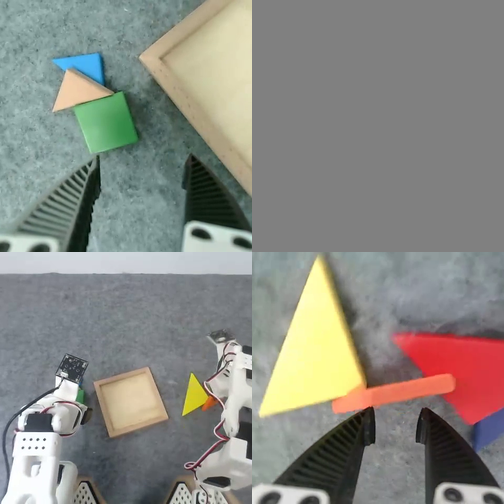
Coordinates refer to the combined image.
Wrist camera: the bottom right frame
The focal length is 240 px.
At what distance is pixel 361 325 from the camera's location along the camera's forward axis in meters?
0.13

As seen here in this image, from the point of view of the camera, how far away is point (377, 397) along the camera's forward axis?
0.14m

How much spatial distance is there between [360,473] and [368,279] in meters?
0.13

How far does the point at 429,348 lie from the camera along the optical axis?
0.405ft

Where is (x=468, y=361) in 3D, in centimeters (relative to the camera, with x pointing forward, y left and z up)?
(12.3, -4.8, 0.9)

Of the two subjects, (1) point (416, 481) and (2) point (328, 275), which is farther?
(1) point (416, 481)

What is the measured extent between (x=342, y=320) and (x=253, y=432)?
0.10 meters

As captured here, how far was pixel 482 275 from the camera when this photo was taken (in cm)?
11.0

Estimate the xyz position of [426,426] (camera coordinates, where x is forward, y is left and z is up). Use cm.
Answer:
(11.3, -2.4, -2.4)

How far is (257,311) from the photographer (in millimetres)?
130

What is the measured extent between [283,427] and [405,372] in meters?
0.09

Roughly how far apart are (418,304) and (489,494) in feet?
0.29

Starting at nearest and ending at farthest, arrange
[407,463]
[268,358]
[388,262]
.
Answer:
[388,262], [268,358], [407,463]

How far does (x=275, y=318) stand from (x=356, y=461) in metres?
0.09

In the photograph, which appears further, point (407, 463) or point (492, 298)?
point (407, 463)

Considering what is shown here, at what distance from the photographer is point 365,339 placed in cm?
13.1

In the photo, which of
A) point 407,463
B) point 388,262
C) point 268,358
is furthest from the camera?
point 407,463

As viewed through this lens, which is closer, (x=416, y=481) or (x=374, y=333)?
(x=374, y=333)

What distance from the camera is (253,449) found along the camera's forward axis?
0.574ft

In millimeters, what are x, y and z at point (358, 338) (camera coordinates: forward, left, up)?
(131, 10, 22)

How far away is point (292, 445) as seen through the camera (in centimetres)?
17.0

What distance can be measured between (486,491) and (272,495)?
0.07 meters

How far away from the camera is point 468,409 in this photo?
13.7 cm
